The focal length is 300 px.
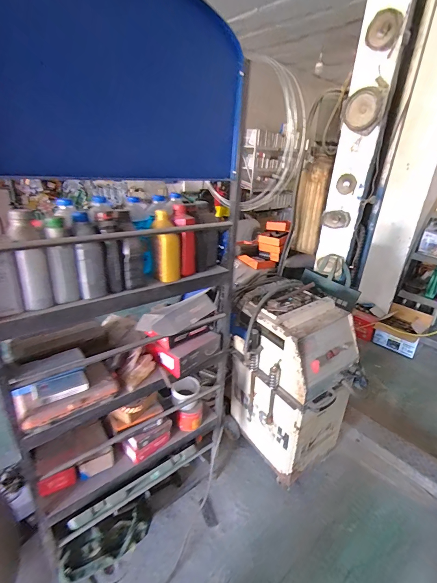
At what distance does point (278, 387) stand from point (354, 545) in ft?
2.68

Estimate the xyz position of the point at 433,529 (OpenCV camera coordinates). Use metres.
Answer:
(1.009, 1.119, 1.393)

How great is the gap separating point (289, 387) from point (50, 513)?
95.6 centimetres

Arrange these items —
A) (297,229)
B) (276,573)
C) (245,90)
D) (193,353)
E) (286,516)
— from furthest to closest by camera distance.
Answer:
(297,229), (286,516), (276,573), (193,353), (245,90)

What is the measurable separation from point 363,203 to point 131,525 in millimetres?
1774

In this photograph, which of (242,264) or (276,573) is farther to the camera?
(242,264)

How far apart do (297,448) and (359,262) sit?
106.4 centimetres

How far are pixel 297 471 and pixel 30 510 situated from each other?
4.048 feet

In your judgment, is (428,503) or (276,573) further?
(428,503)

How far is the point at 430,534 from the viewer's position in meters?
1.38

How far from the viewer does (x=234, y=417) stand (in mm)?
1765

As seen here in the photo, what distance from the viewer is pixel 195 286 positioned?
1046 millimetres

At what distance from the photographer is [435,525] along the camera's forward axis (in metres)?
1.41

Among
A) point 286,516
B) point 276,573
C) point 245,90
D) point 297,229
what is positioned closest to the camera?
point 245,90

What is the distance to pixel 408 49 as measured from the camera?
123.5 cm

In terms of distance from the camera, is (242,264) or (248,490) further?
(242,264)

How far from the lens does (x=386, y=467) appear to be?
169.2cm

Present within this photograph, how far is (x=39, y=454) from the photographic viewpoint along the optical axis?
1059 millimetres

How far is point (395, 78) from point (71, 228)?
1.46 meters

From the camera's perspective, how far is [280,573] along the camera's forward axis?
124.7 cm

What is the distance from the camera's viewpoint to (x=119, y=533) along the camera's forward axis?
117.3cm

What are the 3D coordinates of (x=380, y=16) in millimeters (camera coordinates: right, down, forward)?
(656, -1112, 1200)

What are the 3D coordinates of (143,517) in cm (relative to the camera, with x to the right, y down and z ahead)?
(-31.0, 93.3, 122.4)
